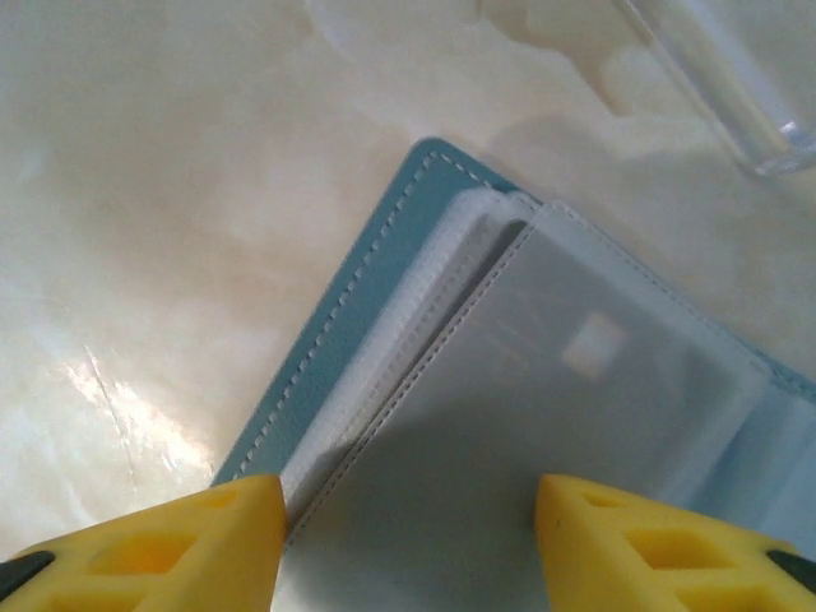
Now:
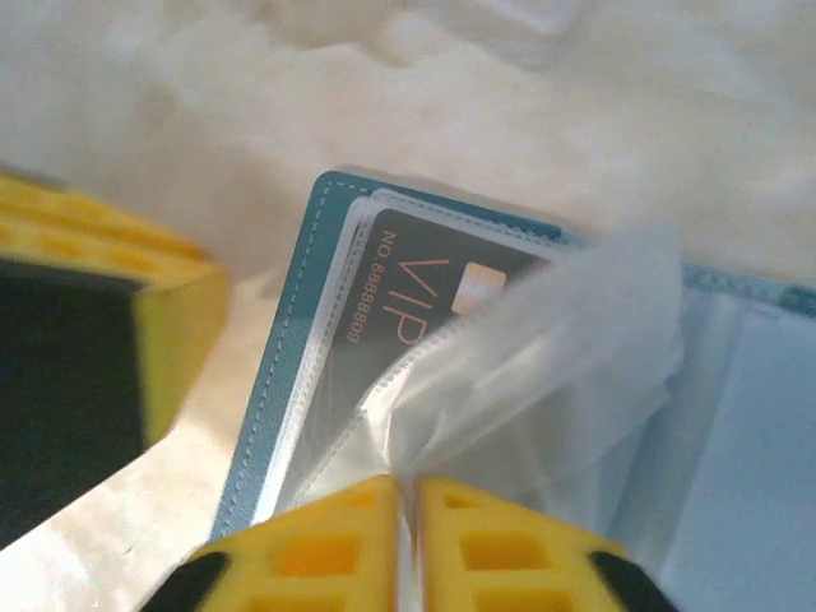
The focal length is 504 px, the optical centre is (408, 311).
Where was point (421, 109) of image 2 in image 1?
[628, 171]
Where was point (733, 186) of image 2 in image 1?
out of view
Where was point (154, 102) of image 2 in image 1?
[282, 14]
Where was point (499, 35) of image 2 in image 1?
[732, 123]
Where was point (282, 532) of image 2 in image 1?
on the gripper
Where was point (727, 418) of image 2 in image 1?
out of view
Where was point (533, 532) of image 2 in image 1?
on the gripper
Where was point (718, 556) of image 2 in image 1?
out of view
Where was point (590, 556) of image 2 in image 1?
on the gripper
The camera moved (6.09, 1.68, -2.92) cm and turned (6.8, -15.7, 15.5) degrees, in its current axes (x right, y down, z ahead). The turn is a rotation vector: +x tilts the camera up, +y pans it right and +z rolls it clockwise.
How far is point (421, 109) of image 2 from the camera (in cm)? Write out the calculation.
In image 1: (628, 171)
Lens distortion: small
Corrected for the turn = (628, 171) rotated by (-6.8, 15.7, -15.5) degrees = (759, 136)
Parallax in x = 759 − 421 = 338 px
Pixels from centre = 759 − 408 = 351 px
Depth = (focal length × move right − pixels from centre × move ahead) / parallax = (504 × 6.09 − 351 × (-2.92)) / 338 = (3069.36 − (-1024.92)) / 338 = 4094.28 / 338 = 12.1 cm
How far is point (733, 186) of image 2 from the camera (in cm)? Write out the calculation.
In image 1: out of view, so can't triangulate
Depth ≈ 10.4 cm
